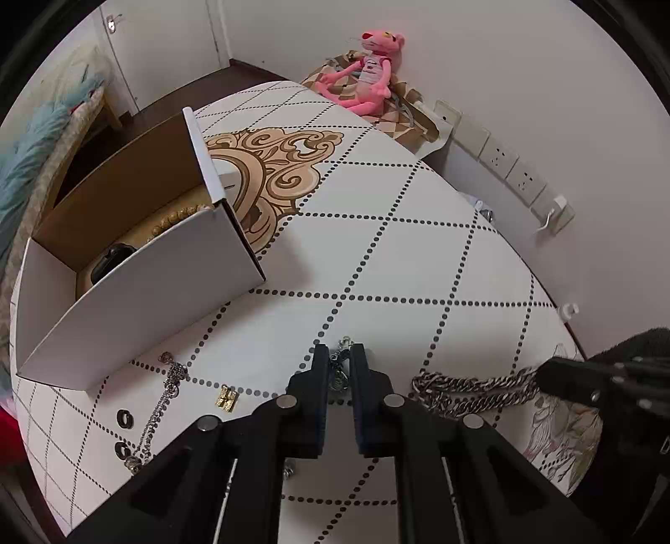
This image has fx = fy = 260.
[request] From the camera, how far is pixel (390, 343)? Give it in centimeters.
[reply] 13.1 centimeters.
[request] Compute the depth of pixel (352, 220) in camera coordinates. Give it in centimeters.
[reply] 16.3 centimeters.
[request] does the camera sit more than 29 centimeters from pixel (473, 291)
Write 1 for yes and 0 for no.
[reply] 0
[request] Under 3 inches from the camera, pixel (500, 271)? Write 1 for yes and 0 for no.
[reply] 0
